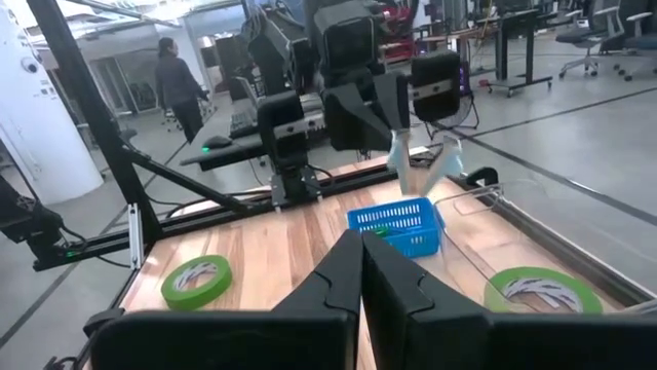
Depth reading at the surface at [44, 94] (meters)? 3.30 m.
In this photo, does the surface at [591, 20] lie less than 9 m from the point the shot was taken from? Yes.
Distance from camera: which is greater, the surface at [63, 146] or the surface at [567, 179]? The surface at [63, 146].
